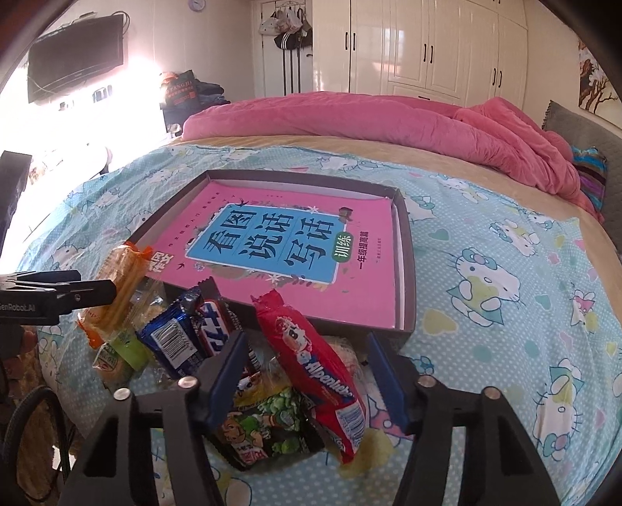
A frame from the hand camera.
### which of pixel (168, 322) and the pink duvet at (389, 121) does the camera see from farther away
The pink duvet at (389, 121)

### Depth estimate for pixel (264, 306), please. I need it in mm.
Approximately 116 mm

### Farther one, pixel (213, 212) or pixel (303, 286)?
Pixel (213, 212)

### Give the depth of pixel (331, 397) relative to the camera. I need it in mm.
Approximately 115 mm

